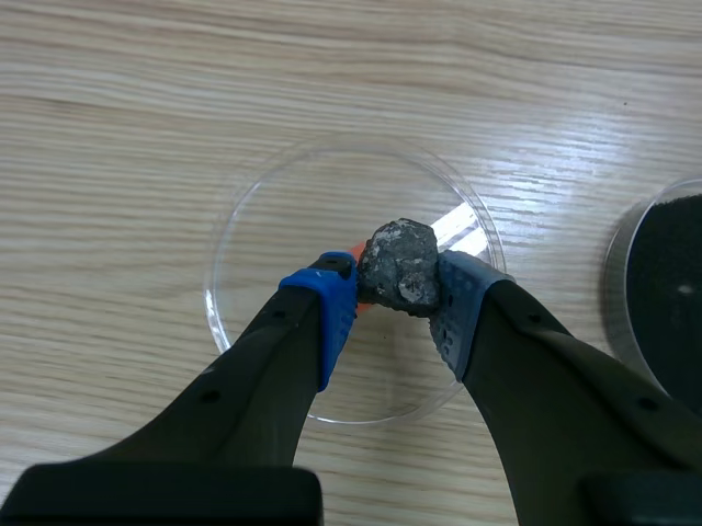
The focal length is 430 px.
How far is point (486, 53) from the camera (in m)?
0.158
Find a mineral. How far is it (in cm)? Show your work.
Position in the image: (400, 266)
Opposite edges: (398, 219), (398, 310)
Span in pixels = 310 − 219 = 91 px
Real span ≈ 2.9 cm
Distance = focal length × real span / span in pixels = 430 × 2.9 / 91 = 13.7 cm
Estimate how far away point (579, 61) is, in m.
0.157
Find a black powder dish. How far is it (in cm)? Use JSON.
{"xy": [664, 297], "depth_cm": 13.7}
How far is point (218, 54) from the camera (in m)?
0.158
